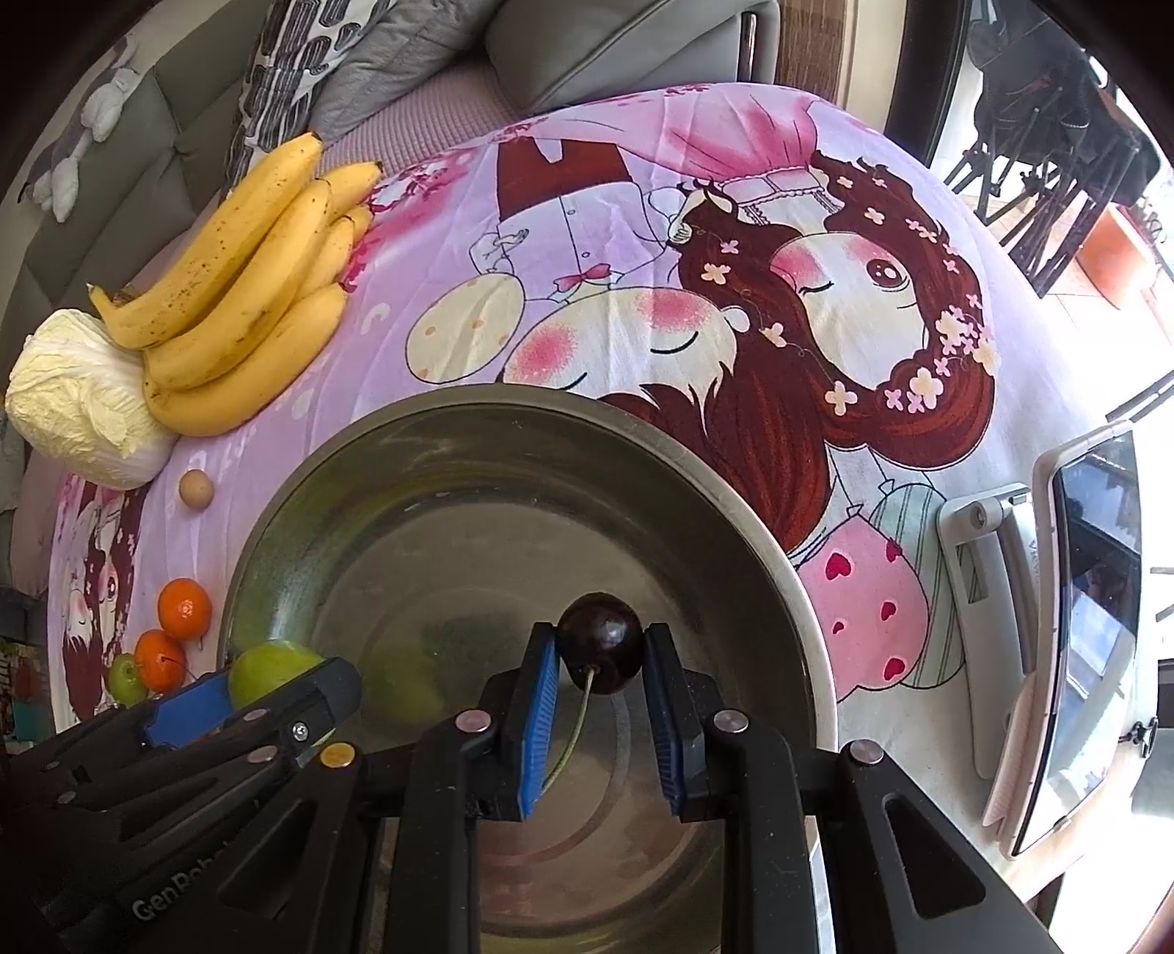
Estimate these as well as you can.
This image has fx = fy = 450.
Would carrying the metal bowl seen at (458, 514) to the dark cherry seen at (601, 630) move it farther from the camera or closer to the camera?
Answer: Closer
With respect to the metal bowl seen at (458, 514), what is the relative position of the green fruit seen at (271, 664) along the camera's left/right, up/down and forward/back axes?
Answer: 5.7 centimetres to the left, 5.0 centimetres down, 5.0 centimetres back
Does the dark cherry seen at (601, 630) measure over 5 centimetres across? Yes or no?
Answer: No
Is the dark cherry seen at (601, 630) sitting left or right of the green fruit seen at (271, 664) in the photo?
Answer: Right
